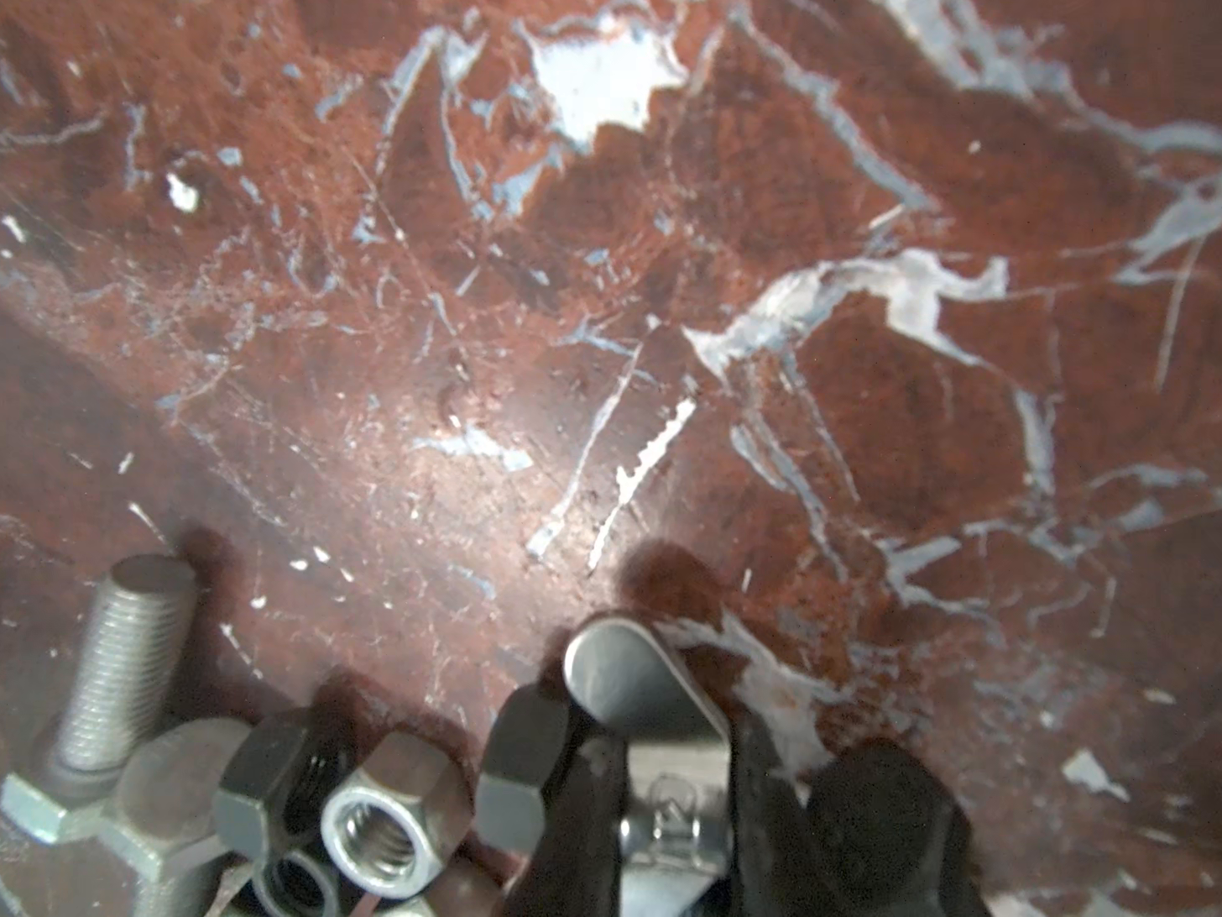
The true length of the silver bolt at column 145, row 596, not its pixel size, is 1.6 in.
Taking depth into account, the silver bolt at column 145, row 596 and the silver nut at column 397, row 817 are 2.4 in apart.
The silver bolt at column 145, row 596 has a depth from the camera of 4.1 in.
